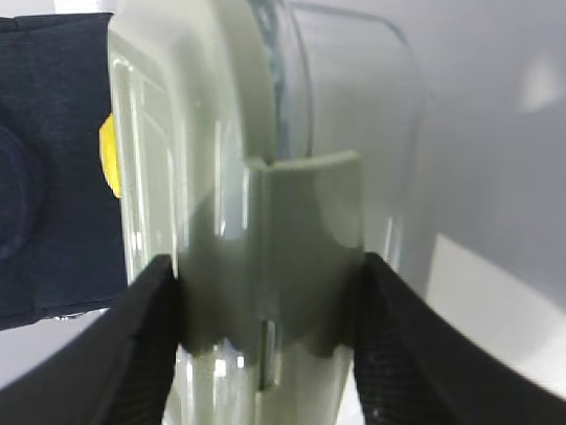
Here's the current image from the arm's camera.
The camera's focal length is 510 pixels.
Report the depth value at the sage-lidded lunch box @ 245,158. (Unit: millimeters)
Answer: 82 mm
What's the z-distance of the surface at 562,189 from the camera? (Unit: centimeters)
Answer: 10.1 cm
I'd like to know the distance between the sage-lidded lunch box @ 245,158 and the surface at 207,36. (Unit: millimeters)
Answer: 23 mm
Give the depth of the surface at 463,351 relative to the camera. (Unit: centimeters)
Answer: 8.1 cm
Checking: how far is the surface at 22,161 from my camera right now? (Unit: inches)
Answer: 13.9 in
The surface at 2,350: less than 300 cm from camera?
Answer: yes
